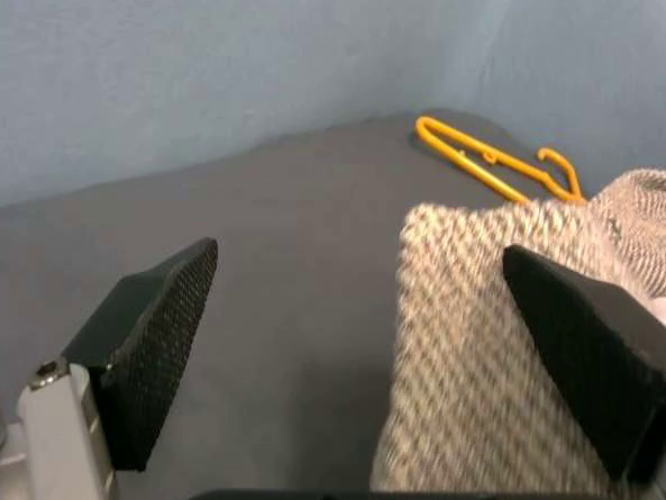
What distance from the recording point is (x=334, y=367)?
0.251 meters

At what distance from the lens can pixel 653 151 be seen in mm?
529

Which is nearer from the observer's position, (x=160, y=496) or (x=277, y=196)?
(x=160, y=496)

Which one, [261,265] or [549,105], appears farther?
[549,105]

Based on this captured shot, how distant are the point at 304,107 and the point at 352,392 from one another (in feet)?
0.881

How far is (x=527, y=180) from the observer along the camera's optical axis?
0.514 m

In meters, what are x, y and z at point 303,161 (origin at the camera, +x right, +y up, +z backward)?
(-0.032, 0.071, -0.395)

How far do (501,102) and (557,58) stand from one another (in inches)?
3.73

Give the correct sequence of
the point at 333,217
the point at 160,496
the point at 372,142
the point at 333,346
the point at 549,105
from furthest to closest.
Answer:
the point at 549,105 > the point at 372,142 > the point at 333,217 > the point at 333,346 > the point at 160,496

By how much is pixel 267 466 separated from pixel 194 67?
0.252 m

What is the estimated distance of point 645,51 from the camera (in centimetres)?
51.6

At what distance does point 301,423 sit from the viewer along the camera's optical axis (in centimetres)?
22.3

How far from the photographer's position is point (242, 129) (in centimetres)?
37.6

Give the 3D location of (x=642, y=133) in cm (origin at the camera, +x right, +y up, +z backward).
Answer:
(44.9, 12.7, -53.3)

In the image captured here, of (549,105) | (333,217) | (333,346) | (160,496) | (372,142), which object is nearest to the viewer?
(160,496)

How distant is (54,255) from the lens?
0.240 m

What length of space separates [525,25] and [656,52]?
0.177 meters

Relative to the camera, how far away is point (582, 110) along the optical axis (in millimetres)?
578

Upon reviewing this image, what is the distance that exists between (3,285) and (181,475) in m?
0.142

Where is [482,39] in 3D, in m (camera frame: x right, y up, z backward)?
(0.255, 0.269, -0.629)

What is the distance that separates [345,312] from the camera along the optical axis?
281 mm

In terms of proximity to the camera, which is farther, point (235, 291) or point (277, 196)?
point (277, 196)

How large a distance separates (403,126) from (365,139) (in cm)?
8.6
